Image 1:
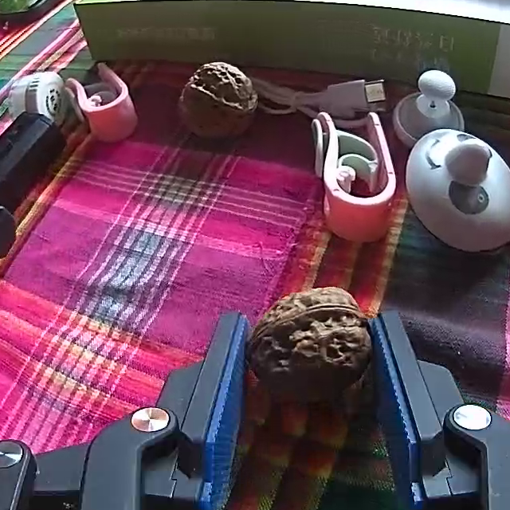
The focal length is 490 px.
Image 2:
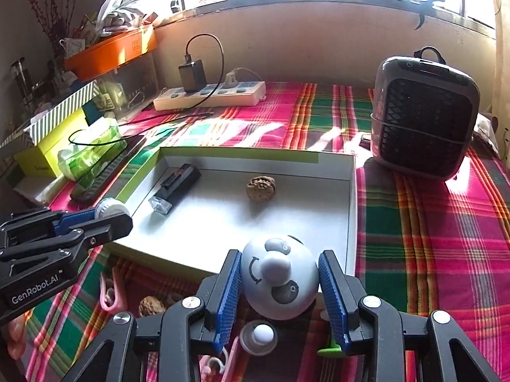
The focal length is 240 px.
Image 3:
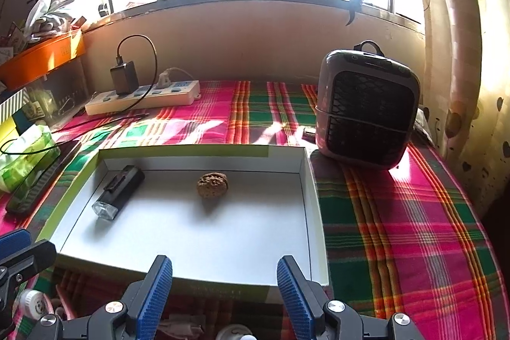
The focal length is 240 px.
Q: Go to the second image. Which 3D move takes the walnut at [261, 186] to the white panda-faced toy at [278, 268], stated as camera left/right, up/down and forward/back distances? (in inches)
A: right by 0.6, then down by 1.6, then back by 4.9
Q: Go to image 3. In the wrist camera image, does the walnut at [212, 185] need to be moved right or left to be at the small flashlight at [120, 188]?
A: left
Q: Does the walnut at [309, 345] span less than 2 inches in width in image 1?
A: yes
